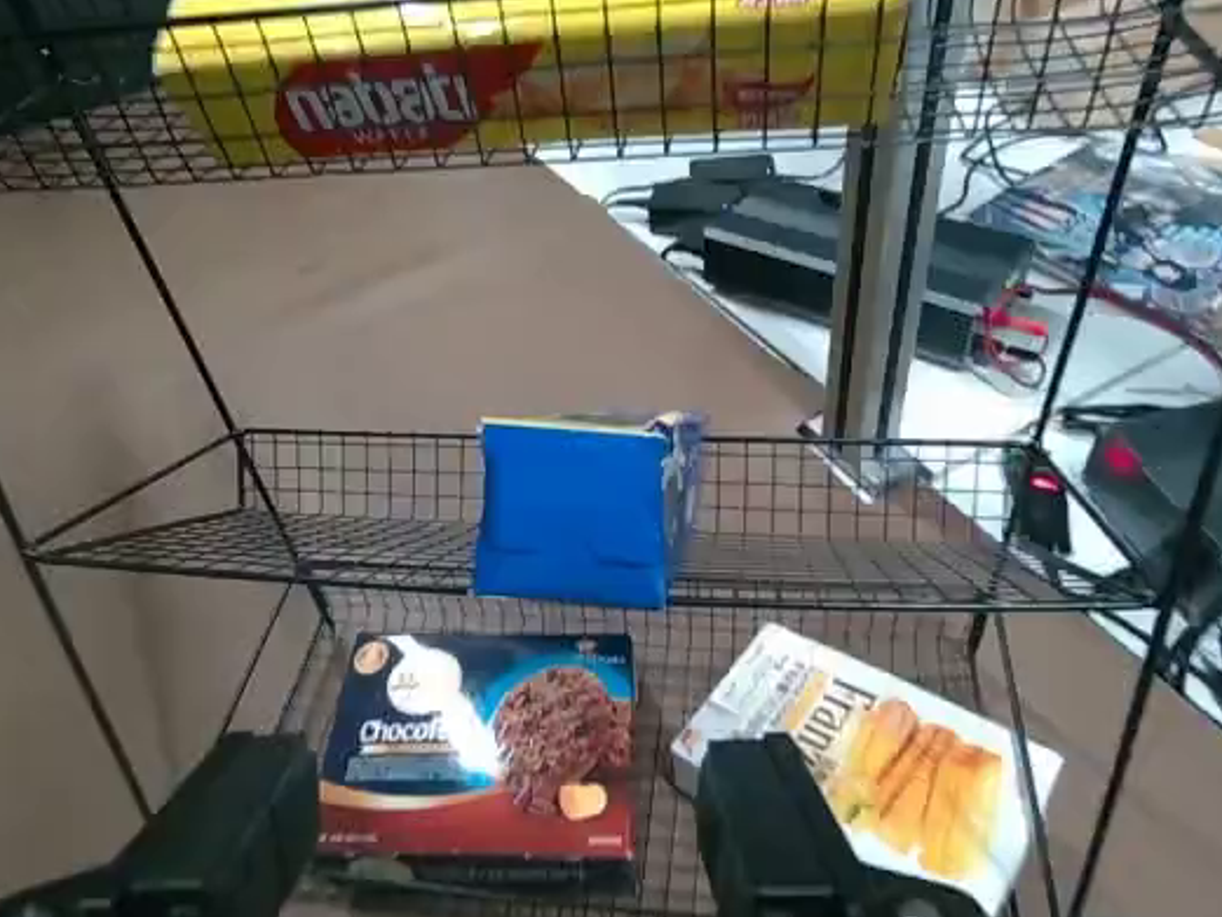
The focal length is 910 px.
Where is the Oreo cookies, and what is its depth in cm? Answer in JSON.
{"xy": [575, 512], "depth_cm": 26.4}
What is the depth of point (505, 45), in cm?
22.6
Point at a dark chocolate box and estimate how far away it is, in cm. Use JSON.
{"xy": [477, 754], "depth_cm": 44.8}
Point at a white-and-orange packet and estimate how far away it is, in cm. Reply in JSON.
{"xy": [878, 768], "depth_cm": 42.9}
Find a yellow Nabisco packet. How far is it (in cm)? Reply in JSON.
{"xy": [535, 43], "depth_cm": 22.4}
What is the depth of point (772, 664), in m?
0.483
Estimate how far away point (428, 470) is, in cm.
69.2
